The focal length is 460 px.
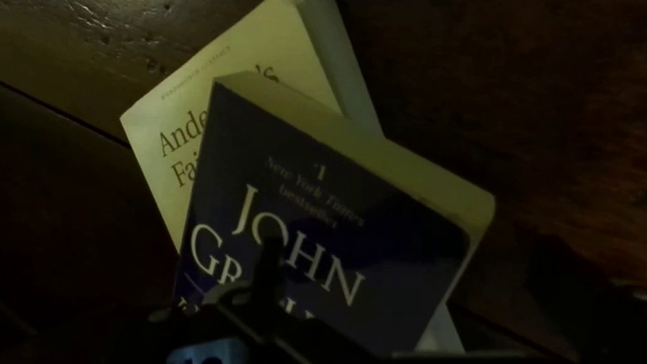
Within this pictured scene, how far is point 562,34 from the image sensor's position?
156 mm

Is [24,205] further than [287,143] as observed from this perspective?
Yes

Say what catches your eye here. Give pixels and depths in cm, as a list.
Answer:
- cream book [246, 54]: 19.2 cm
- dark blue paperback [347, 217]: 14.9 cm

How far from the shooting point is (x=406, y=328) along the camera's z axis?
0.147 m

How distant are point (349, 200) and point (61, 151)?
271 mm

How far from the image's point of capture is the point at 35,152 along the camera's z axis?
0.352 meters

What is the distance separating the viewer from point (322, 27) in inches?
7.10

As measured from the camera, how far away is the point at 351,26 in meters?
0.197

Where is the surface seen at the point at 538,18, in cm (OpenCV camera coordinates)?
(7.4, -5.6, 15.9)

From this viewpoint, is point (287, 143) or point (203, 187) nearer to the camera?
point (287, 143)

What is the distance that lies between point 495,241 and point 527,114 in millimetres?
49

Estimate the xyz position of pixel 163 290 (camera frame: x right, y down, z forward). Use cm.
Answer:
(-10.6, 7.2, 30.2)

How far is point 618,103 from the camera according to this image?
15.1 centimetres

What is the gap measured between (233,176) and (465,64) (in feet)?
0.317

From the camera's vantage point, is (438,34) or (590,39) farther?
(438,34)

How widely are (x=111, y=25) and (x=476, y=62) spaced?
21.8 cm

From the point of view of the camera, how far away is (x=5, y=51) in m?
0.346

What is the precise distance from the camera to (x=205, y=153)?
17.8cm
